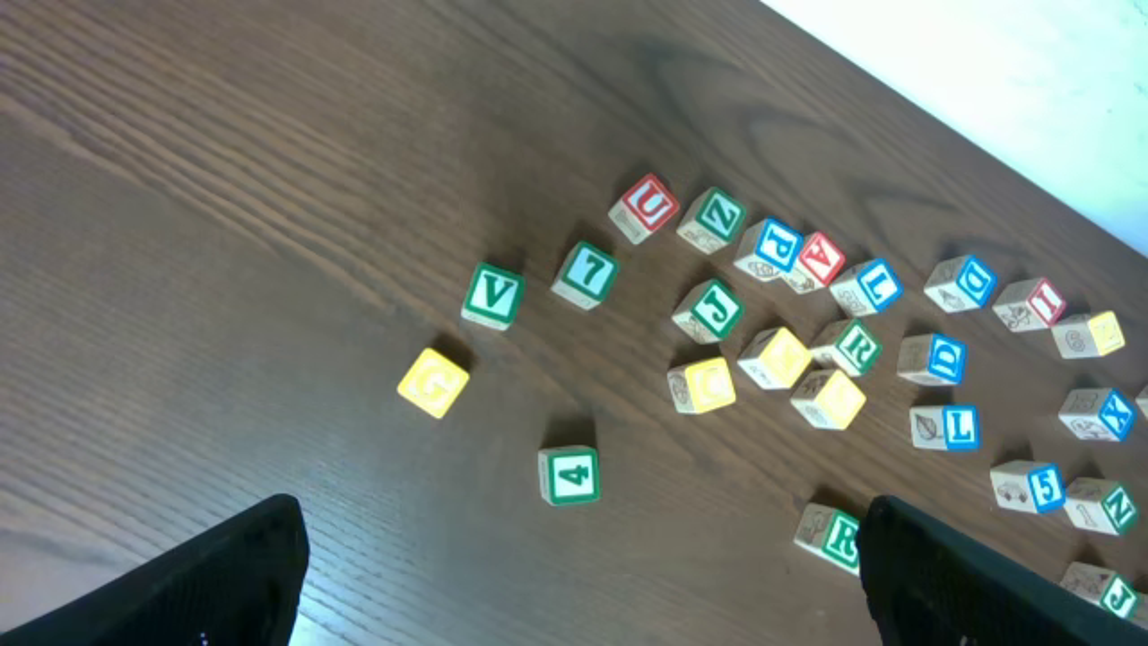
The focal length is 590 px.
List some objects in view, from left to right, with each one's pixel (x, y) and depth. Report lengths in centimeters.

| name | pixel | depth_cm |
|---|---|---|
| yellow letter block | [433, 383] | 33.1 |
| green letter block | [494, 296] | 34.6 |
| green letter block | [569, 474] | 34.3 |
| green letter block | [587, 273] | 36.2 |
| yellow letter block | [696, 388] | 36.9 |
| green letter block | [711, 311] | 37.9 |
| green letter block | [714, 219] | 38.9 |
| yellow letter block | [775, 359] | 38.6 |
| blue letter block | [779, 244] | 39.7 |
| yellow letter block | [827, 399] | 39.1 |
| green letter block | [827, 533] | 37.9 |
| green letter block | [851, 347] | 40.1 |
| blue letter block | [947, 356] | 42.0 |
| blue letter block | [960, 422] | 41.5 |
| blue letter block | [974, 279] | 43.5 |
| blue letter block | [1046, 487] | 42.5 |
| yellow letter block | [1078, 336] | 46.8 |
| green letter block | [1104, 506] | 43.5 |
| green letter block | [1118, 598] | 42.8 |

